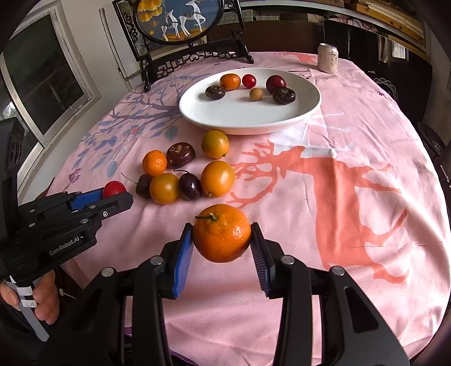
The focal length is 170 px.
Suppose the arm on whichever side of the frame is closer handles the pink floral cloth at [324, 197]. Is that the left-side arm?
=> no
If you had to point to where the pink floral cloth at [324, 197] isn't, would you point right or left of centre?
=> left
